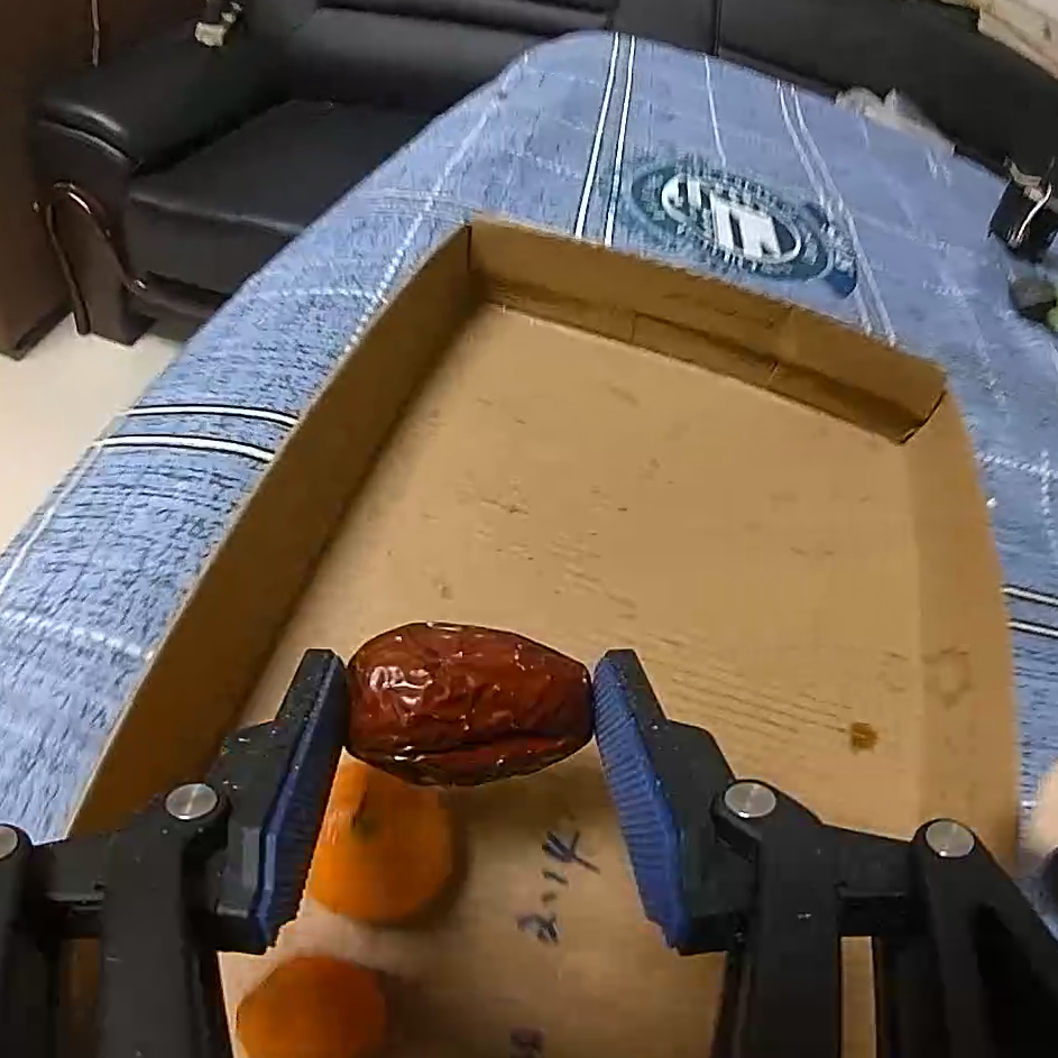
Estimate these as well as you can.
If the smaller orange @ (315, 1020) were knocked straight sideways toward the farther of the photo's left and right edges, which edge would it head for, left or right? right
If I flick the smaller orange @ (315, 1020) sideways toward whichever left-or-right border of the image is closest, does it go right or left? left
